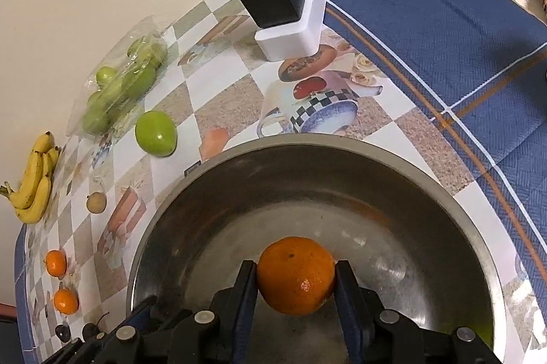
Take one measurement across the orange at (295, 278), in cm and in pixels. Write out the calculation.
Actual span ≈ 3.6 cm
Edges: (295, 236), (295, 315)
Span in pixels = 315 - 236 = 79 px
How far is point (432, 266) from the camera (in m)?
0.121
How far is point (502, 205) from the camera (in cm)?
11.9
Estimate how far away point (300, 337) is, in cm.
14.3
